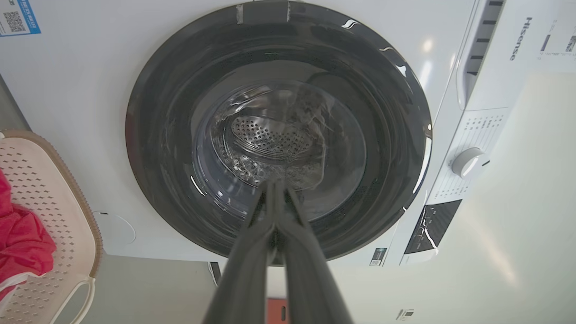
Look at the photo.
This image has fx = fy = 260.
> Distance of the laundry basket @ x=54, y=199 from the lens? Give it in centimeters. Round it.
47 centimeters
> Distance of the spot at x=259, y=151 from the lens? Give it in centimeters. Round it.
56 centimeters
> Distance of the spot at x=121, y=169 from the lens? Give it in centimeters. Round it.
56 centimeters
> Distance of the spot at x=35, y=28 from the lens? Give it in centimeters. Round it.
43 centimeters
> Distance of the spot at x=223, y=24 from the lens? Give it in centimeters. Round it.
39 centimeters
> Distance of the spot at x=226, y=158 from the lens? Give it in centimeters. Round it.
57 centimeters
